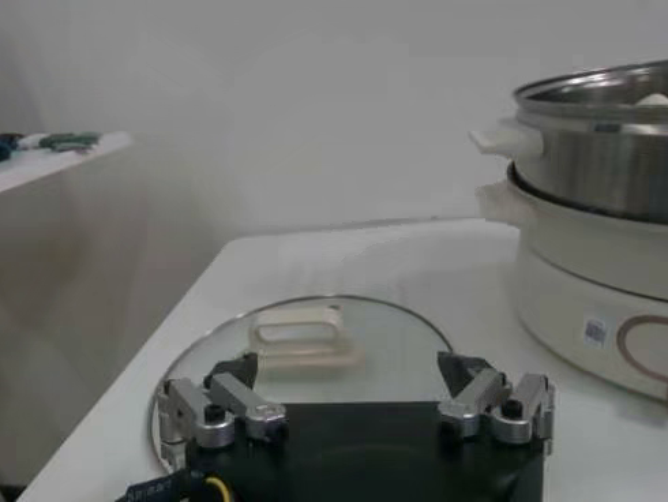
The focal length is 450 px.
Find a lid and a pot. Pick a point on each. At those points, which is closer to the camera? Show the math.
Lid: pixel (346, 349), depth ≈ 39.8 cm
Pot: pixel (629, 139), depth ≈ 27.4 cm
Compare the depths: 27.4 < 39.8
Closer to the camera: pot
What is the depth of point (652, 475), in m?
0.288
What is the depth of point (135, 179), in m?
0.779
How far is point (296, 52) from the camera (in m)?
0.657
